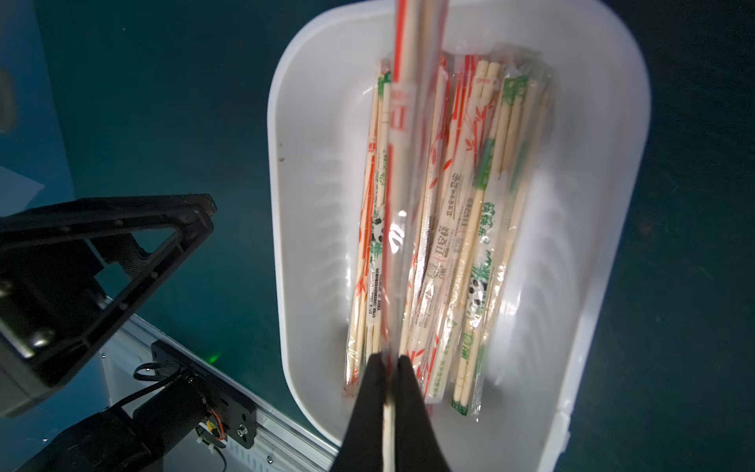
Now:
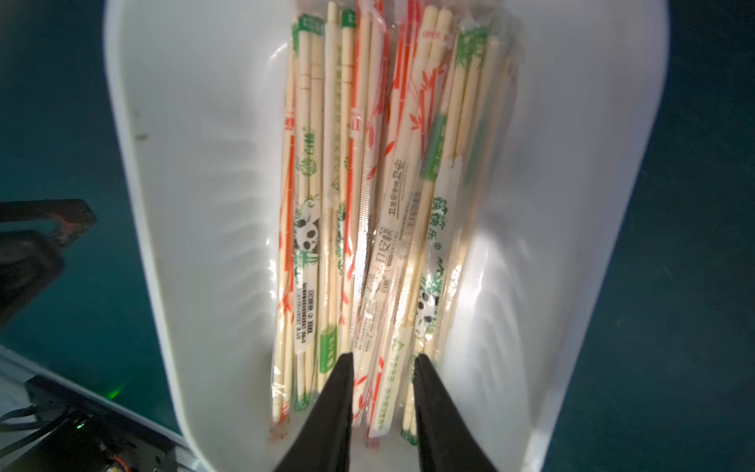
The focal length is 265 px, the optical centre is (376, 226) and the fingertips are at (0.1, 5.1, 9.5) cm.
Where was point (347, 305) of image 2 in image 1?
[410, 288]
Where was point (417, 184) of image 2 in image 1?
[470, 192]
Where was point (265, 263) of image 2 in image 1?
[343, 255]
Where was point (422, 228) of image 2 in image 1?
[473, 227]
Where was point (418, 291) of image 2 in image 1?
[469, 278]
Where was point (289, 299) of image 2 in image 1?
[364, 282]
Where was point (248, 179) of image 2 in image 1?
[335, 188]
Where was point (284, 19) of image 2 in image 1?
[370, 71]
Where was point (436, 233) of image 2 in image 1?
[485, 231]
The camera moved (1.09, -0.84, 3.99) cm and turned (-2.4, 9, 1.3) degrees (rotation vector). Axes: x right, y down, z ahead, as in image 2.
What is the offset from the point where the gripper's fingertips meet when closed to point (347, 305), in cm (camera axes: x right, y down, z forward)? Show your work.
In image 1: (410, 288)
Lens distortion: small
Corrected for the turn = (410, 288) rotated by (2.4, -9, -1.3) degrees = (369, 276)
Disparity in y = 276 - 305 = -29 px
Pixels from centre = 276 - 226 = 50 px
Depth = (focal length × move down - pixels from centre × move ahead) / disparity = (265 × (-0.84) - 50 × 3.99) / (-29) = (-222.6 - 199.5) / (-29) = -422.1 / (-29) = 14.6 cm
Right of the camera ≈ -1.6 cm
Down from the camera ≈ 4.0 cm
From the fingertips = (right, down, depth) - fingertips = (-1.6, 4.0, 14.6) - (0.1, 5.1, 9.5) = (-1.7, -1.1, 5.1) cm
Would the fingertips close on that exact spot? no
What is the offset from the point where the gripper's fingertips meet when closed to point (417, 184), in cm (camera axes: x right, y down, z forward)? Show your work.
In image 1: (470, 192)
Lens distortion: small
Corrected for the turn = (470, 192) rotated by (2.4, -9, -1.3) degrees = (425, 181)
Disparity in x = 425 - 417 = 8 px, too small to triangulate
Depth ≈ 12.2 cm
Right of the camera = (x - centre x) × depth / focal length = (417 - 376) × 12.2 / 265 = 1.9 cm
Down from the camera = (y - centre y) × depth / focal length = (184 - 226) × 12.2 / 265 = -1.9 cm
From the fingertips = (right, down, depth) - fingertips = (1.9, -1.9, 12.2) - (0.1, 5.1, 9.5) = (1.8, -7.0, 2.7) cm
Would the fingertips close on that exact spot? no
